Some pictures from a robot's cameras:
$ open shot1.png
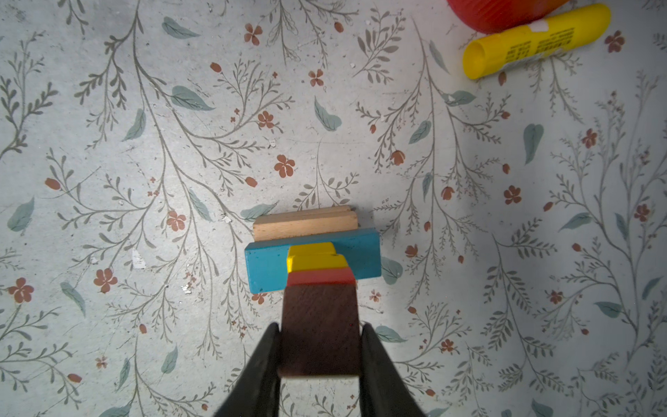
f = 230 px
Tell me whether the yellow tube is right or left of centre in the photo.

right

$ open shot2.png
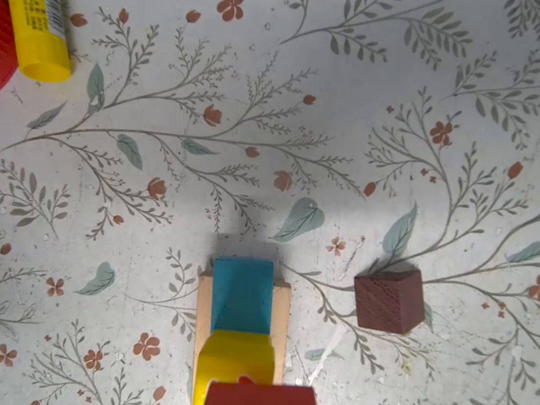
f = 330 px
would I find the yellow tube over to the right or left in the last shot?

left

